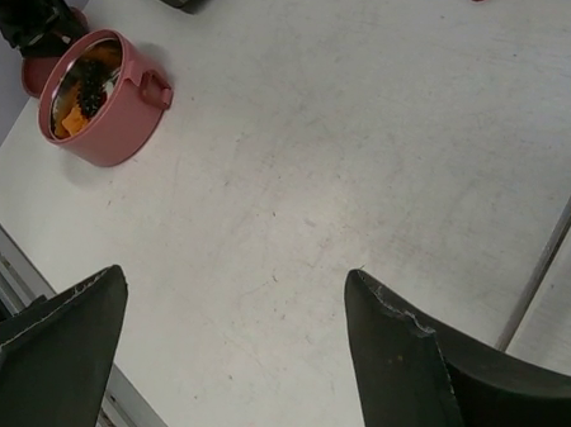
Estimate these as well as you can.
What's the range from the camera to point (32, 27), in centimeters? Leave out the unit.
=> 59.7
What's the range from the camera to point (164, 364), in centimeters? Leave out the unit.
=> 43.4
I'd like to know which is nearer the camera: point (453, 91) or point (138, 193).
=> point (453, 91)
